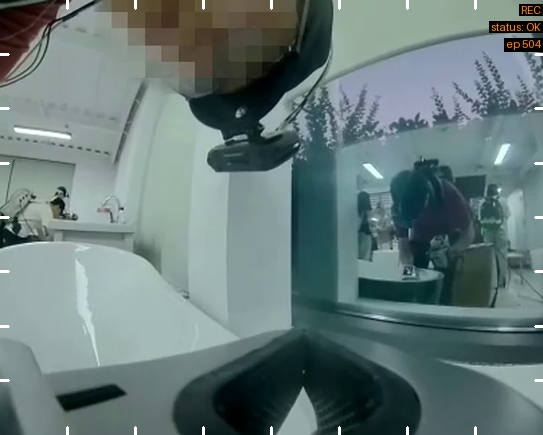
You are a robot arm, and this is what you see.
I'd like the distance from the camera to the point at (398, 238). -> About 528 mm.
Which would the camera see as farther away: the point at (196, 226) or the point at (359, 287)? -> My answer is the point at (359, 287).
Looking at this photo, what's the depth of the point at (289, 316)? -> Around 513 mm.
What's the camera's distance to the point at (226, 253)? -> It's roughly 406 mm from the lens.
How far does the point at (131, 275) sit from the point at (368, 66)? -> Somewhere around 1049 mm.
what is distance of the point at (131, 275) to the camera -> I'd say 715 mm.
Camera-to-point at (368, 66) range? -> It's about 425 mm away.
